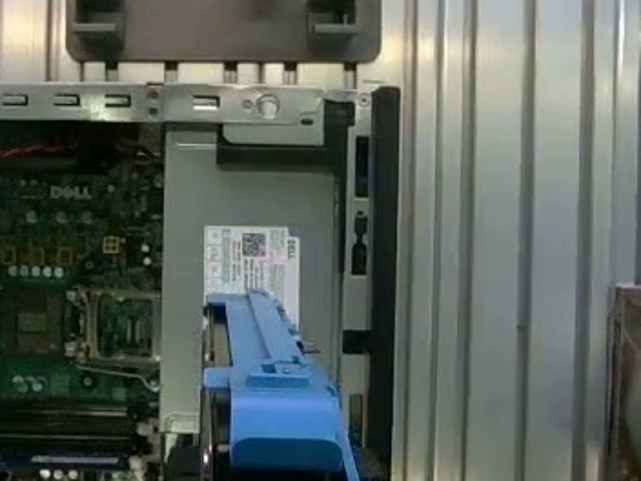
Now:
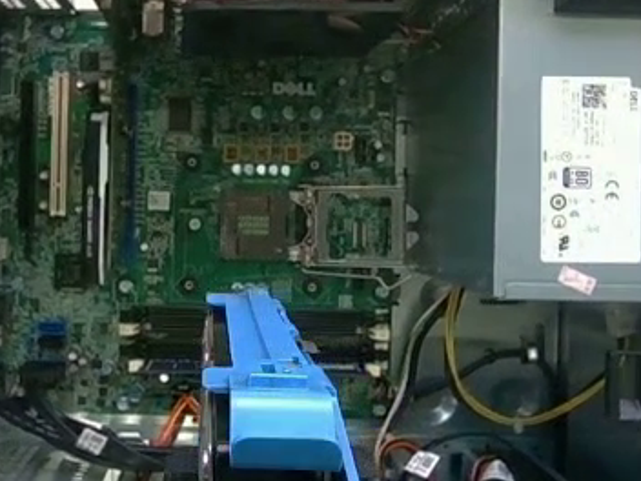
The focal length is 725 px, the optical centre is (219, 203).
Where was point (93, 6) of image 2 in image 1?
out of view
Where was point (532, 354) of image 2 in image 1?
hidden
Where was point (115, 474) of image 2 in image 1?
out of view
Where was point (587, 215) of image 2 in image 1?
hidden
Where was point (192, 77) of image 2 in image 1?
out of view
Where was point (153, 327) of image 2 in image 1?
out of view
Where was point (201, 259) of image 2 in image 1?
out of view
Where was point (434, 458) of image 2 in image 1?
out of view
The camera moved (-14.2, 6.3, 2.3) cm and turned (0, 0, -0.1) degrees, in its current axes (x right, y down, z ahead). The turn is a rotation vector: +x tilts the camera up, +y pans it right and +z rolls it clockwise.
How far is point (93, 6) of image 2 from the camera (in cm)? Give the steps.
Match in image 1: out of view, so can't triangulate
Estimated depth ≈ 43.9 cm
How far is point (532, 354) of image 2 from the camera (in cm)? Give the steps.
Match in image 1: hidden, so can't triangulate
Estimated depth ≈ 44.6 cm
